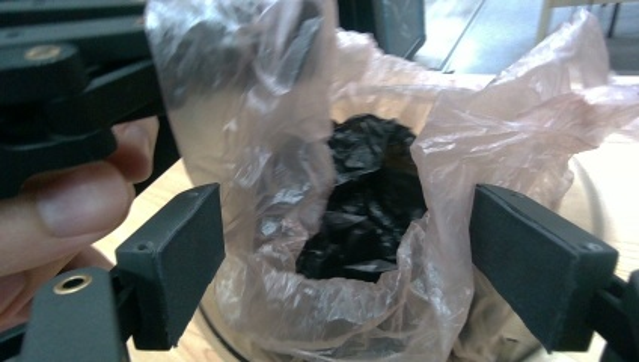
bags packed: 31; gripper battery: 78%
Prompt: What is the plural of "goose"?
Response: The plural of "goose" is "geese".

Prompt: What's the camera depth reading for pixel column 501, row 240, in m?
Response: The camera is 0.083 metres from pixel column 501, row 240.

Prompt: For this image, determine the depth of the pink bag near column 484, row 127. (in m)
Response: It's roughly 0.095 metres from the lens.

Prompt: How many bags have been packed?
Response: 31 bags have been packed.

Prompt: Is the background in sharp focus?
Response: No, the background looks somewhat blurry.

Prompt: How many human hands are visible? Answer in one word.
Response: One

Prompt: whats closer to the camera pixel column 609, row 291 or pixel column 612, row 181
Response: pixel column 609, row 291

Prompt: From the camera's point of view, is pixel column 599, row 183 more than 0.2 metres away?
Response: yep

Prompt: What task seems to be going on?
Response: Handling a plastic bag

